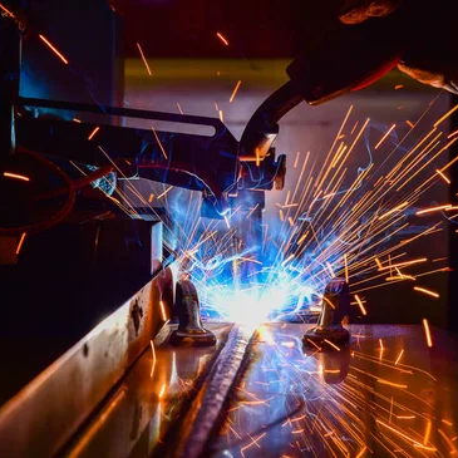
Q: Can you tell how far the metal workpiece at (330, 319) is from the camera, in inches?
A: ~52.4 in
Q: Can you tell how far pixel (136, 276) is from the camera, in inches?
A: ~51.7 in
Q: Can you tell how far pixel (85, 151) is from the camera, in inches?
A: ~50.5 in
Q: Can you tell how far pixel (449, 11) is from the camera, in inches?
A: ~49.5 in
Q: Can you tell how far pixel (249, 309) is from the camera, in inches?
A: ~60.3 in
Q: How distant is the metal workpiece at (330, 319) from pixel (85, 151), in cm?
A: ~38.0 cm
